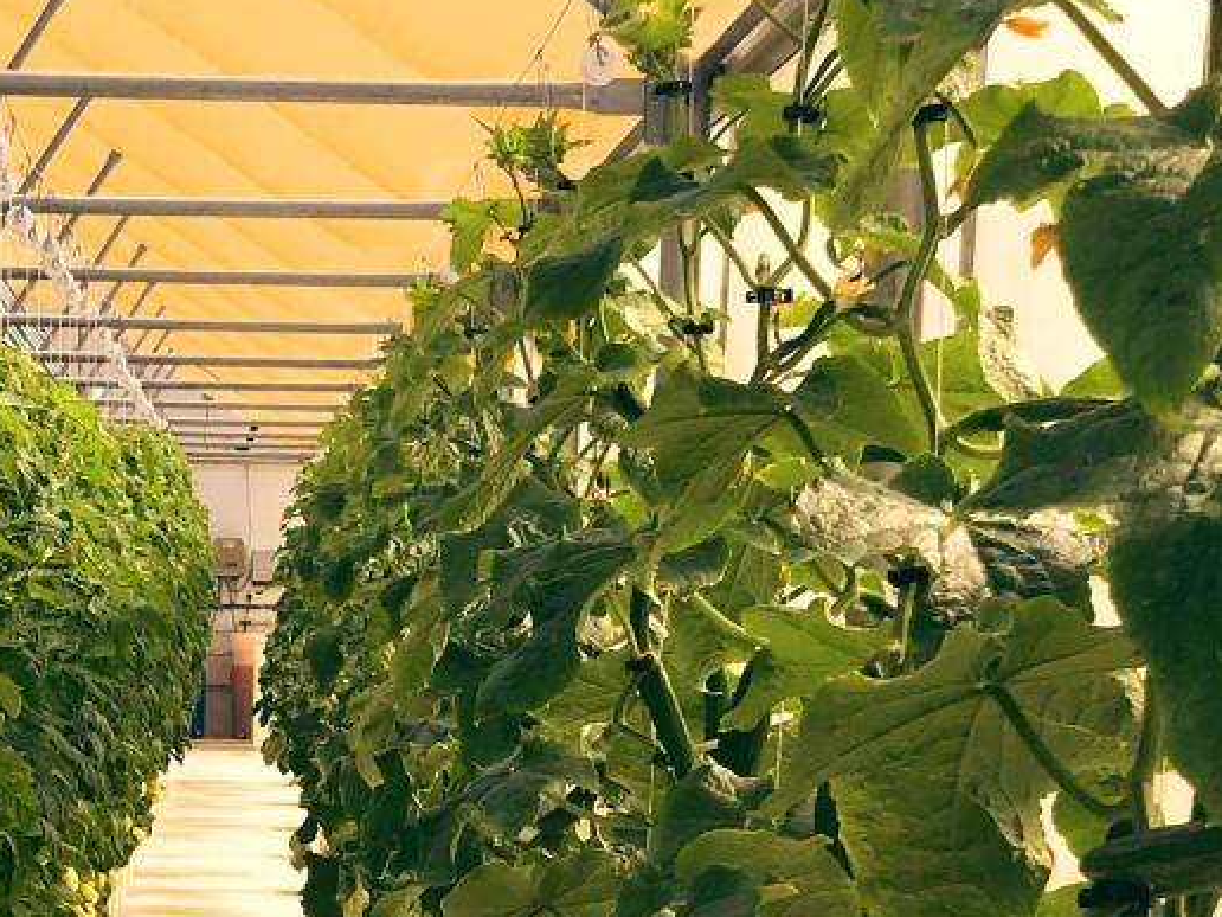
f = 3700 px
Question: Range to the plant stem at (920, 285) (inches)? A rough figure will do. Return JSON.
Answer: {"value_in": 64}

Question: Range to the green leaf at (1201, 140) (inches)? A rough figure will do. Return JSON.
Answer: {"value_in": 56}

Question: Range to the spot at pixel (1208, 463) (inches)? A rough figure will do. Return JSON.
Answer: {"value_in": 55}

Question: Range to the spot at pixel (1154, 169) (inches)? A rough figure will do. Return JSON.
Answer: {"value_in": 55}

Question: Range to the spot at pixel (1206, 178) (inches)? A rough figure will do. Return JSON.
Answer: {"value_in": 55}

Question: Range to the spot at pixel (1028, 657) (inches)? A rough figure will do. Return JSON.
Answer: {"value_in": 60}

